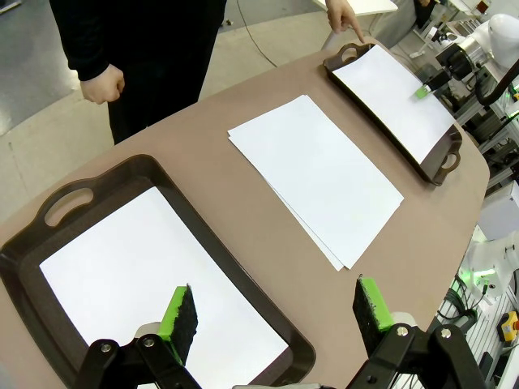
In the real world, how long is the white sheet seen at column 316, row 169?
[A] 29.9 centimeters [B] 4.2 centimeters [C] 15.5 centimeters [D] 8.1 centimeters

A

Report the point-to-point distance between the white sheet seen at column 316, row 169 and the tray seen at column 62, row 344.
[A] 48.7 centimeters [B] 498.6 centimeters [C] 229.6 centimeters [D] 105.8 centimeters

A

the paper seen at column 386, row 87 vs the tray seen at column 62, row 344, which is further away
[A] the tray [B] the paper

B

